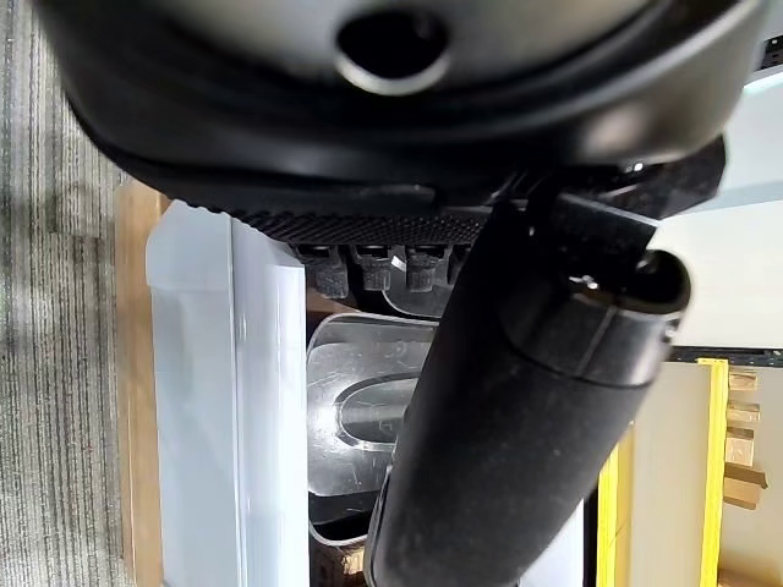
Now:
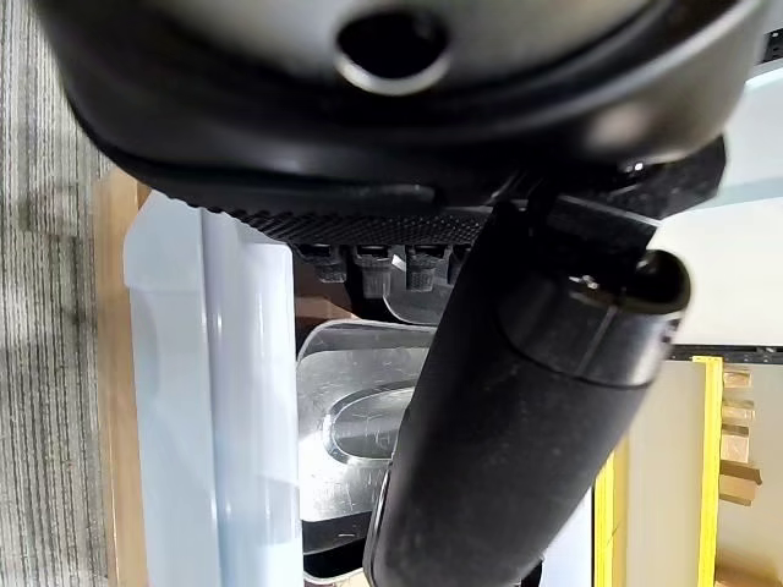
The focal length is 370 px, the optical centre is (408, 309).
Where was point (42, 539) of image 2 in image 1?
[63, 520]
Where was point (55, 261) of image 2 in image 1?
[79, 260]
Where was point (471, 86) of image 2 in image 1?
on the gripper
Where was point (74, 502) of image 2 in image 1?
[93, 486]
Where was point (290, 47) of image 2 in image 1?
on the gripper
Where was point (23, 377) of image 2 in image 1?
[48, 368]
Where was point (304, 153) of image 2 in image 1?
on the gripper
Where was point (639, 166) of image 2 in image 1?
on the gripper
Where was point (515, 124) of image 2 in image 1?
on the gripper
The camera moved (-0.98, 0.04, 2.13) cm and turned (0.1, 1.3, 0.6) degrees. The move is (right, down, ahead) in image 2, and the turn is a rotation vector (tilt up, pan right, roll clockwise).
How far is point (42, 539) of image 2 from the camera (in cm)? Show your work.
Same point in image 1: (63, 520)
Lens distortion: too large to triangulate
Depth ~ 38.6 cm
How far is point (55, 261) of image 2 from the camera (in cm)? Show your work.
Same point in image 1: (79, 260)
Lens distortion: small
With the camera's turn undone = (79, 260) rotated by (-0.1, -1.3, -0.6) degrees = (63, 263)
Parallax in x = 63 - 55 = 8 px, too small to triangulate
Depth ~ 39.5 cm
